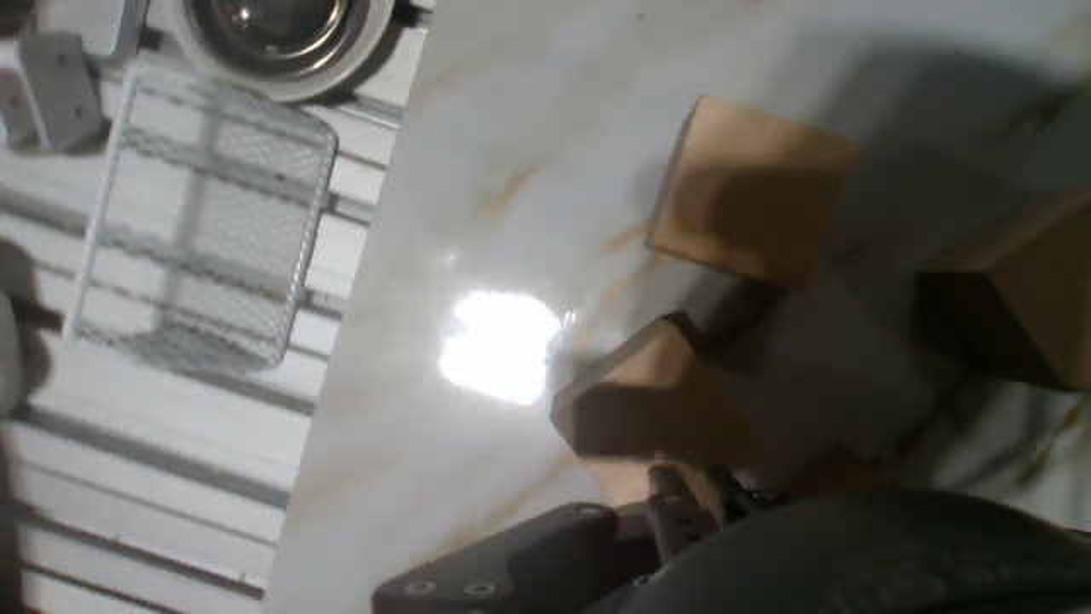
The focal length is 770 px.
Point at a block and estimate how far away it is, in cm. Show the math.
Location: (759, 167)
Edge pixels: (670, 168), (831, 219)
Apparent size = √((831 - 670)² + (219 - 168)²) = 169 px
Physical size ≈ 6.2 cm
Distance = focal length · physical size / apparent size = 770 · 6.2 / 169 = 28.2 cm
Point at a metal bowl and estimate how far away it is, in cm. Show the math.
Location: (285, 48)
Edge pixels: (184, 51), (370, 51)
Apparent size = 370 - 184 = 186 px
Physical size ≈ 8.0 cm
Distance = focal length · physical size / apparent size = 770 · 8.0 / 186 = 33.1 cm
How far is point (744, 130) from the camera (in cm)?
28.5
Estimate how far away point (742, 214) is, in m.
0.287
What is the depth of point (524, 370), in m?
0.354
